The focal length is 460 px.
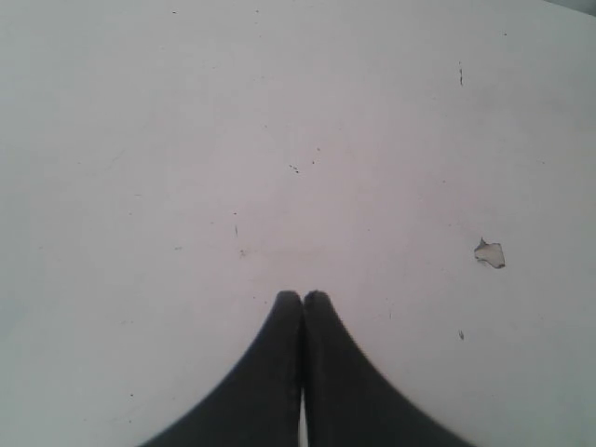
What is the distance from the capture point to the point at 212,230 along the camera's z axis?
10.80 inches

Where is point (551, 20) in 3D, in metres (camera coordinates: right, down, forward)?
(0.325, -0.232, 0.591)

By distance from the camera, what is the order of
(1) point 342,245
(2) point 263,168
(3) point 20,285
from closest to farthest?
(3) point 20,285 < (1) point 342,245 < (2) point 263,168

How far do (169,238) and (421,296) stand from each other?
152 mm

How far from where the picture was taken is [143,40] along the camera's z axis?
388mm

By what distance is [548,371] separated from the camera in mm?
258

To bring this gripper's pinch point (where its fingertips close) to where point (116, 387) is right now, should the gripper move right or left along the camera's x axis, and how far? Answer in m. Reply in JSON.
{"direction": "left", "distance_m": 0.083}

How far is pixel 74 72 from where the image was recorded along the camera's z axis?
34.4 cm

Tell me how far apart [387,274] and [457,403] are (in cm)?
7.8

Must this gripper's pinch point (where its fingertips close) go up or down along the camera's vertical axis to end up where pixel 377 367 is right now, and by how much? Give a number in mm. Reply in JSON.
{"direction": "down", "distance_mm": 53}

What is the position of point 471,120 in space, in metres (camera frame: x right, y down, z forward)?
(0.154, -0.072, 0.407)

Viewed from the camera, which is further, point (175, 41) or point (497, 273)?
point (175, 41)

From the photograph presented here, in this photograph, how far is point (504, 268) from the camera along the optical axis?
0.302 meters

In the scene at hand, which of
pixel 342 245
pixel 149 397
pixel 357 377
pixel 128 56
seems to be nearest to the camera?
pixel 357 377

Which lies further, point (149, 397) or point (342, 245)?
point (342, 245)

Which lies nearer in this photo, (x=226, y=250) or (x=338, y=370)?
(x=338, y=370)

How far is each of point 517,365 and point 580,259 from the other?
111 mm

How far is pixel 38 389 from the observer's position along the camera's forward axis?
0.202 metres

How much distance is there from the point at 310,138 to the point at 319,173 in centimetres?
3.7

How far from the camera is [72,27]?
0.379 meters

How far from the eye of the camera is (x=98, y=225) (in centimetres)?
26.1

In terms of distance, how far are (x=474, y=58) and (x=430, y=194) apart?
0.225 m

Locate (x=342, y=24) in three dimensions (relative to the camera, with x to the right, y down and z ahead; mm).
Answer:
(46, -183, 473)

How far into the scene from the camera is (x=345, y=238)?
29.1 centimetres

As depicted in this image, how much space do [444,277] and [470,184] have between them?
0.316ft

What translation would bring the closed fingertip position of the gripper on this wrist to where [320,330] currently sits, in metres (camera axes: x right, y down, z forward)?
(0.003, -0.006, -0.026)

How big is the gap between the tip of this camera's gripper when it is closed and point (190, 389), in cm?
12.1
